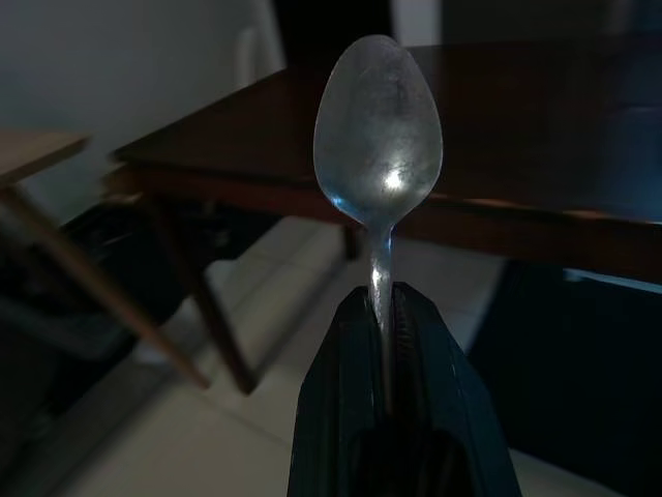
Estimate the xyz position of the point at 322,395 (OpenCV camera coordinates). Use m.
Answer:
(-0.002, 0.026, 0.071)

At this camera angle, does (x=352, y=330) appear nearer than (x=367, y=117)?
Yes

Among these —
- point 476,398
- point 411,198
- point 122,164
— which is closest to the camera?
point 476,398

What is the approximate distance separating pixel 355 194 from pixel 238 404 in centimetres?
99.9

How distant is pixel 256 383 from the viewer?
3.409 ft

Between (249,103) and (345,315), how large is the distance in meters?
0.787

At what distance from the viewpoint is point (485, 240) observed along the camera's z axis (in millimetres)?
401

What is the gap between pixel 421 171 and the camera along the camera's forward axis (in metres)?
0.117

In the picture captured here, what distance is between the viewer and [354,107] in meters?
0.120

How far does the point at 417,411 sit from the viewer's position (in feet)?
0.224

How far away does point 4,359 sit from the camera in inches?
33.77

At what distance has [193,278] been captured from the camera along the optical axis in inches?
32.76

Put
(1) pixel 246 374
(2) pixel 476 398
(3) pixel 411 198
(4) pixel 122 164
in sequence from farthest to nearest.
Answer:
1. (1) pixel 246 374
2. (4) pixel 122 164
3. (3) pixel 411 198
4. (2) pixel 476 398

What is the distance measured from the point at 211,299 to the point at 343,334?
2.738 feet

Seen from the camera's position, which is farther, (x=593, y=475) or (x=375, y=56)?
(x=593, y=475)

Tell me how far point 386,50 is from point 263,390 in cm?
101.2

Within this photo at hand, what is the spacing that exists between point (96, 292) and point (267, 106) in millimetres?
520

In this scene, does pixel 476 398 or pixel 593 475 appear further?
pixel 593 475

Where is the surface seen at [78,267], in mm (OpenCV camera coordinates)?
(-510, 48, 834)

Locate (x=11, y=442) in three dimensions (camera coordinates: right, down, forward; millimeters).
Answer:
(-675, 419, 878)

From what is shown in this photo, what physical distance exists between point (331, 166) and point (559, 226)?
29.6cm

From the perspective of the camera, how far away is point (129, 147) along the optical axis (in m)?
0.730

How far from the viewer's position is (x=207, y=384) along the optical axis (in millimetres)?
1062
